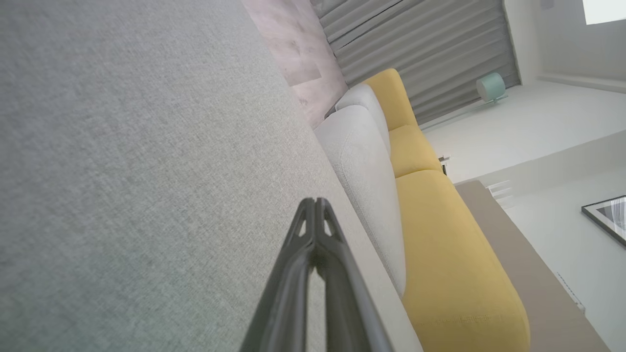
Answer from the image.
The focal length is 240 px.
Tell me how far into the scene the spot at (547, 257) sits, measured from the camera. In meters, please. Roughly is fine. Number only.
1.27

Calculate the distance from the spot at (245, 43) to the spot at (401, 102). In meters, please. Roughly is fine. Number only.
2.60

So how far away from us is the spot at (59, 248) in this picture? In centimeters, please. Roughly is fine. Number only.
9

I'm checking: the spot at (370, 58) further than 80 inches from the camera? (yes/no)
Yes.

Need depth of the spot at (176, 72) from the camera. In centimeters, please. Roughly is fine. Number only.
17

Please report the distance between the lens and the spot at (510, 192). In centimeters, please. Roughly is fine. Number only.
171

